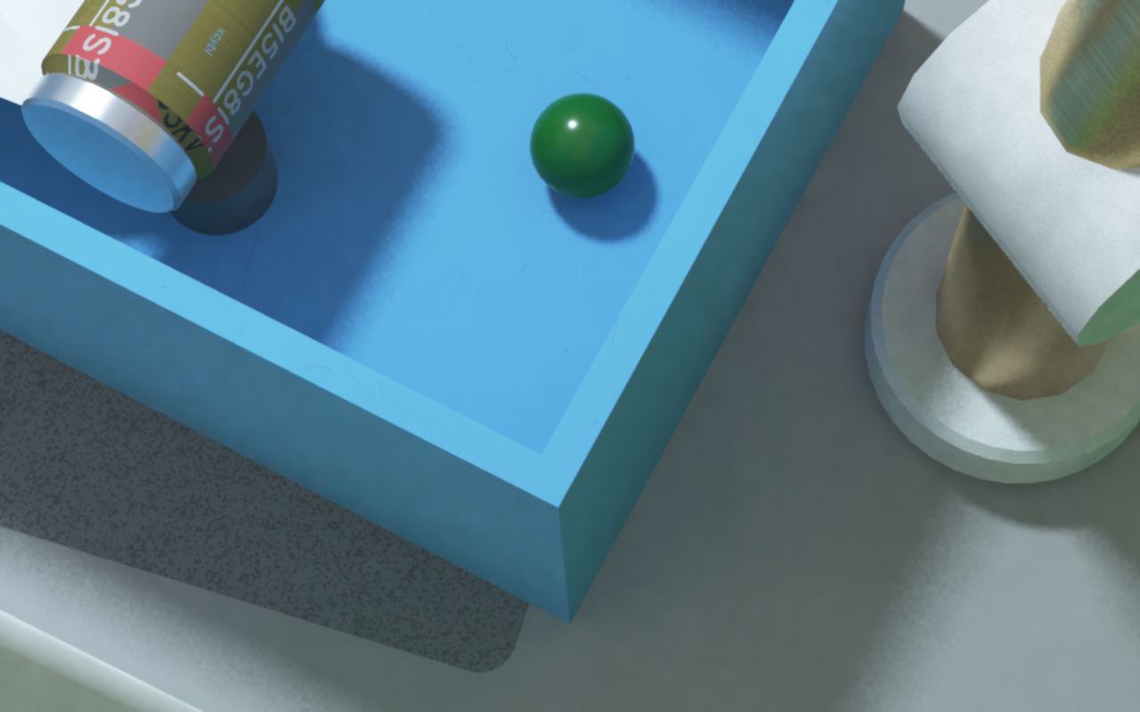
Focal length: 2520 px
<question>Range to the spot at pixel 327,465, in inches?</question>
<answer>37.2</answer>
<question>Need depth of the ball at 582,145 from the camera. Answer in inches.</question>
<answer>39.4</answer>
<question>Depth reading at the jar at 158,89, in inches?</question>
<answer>36.0</answer>
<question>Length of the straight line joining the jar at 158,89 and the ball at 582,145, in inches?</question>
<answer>7.0</answer>
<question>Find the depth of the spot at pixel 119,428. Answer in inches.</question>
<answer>39.9</answer>
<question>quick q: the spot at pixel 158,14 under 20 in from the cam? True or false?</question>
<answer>False</answer>
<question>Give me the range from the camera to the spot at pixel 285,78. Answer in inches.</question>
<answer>41.7</answer>
